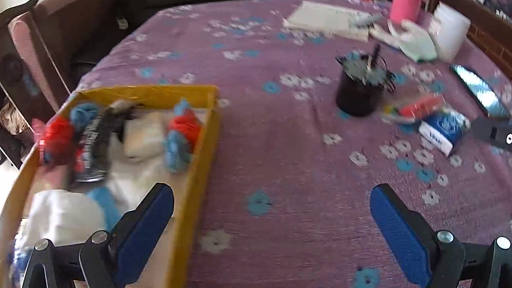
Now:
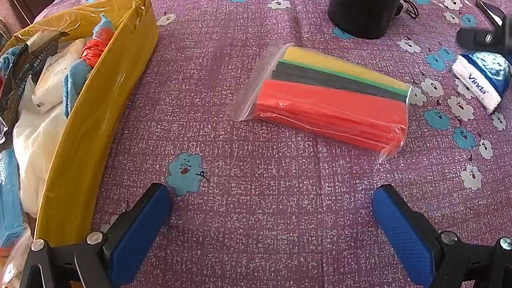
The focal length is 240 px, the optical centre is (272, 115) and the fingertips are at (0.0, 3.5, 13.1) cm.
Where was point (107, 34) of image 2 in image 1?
[192, 114]
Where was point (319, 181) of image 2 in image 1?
[336, 203]
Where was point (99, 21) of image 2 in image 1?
[177, 101]
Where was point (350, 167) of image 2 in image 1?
[352, 195]
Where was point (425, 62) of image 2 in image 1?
[399, 129]
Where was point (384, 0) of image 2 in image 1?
[372, 91]
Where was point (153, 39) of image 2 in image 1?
[221, 119]
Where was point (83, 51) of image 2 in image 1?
[173, 124]
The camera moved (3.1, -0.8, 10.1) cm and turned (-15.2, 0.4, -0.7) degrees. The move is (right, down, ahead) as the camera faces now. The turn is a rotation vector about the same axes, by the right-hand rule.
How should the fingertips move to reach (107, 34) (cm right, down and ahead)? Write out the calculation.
Same point in image 1: (192, 114)
Lens distortion: too large to triangulate
Depth by eye ≈ 13.8 cm
Right of the camera ≈ -12.1 cm
Down from the camera ≈ -6.0 cm
Offset = (right, down, depth) - fingertips = (-12.1, -6.0, 13.8) - (0.0, 3.5, 13.1) = (-12.1, -9.5, 0.7) cm
Between the fingers? no
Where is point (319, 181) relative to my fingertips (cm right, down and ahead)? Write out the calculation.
Same point in image 1: (336, 203)
Lens distortion: too large to triangulate
Depth by eye ≈ 11.5 cm
Right of the camera = (x - centre x) * depth / focal length = (319 - 272) * 11.5 / 240 = 2.3 cm
Down from the camera = (y - centre y) * depth / focal length = (181 - 115) * 11.5 / 240 = 3.2 cm
Offset = (right, down, depth) - fingertips = (2.3, 3.2, 11.5) - (0.0, 3.5, 13.1) = (2.3, -0.3, -1.6) cm
Between the fingers? maybe
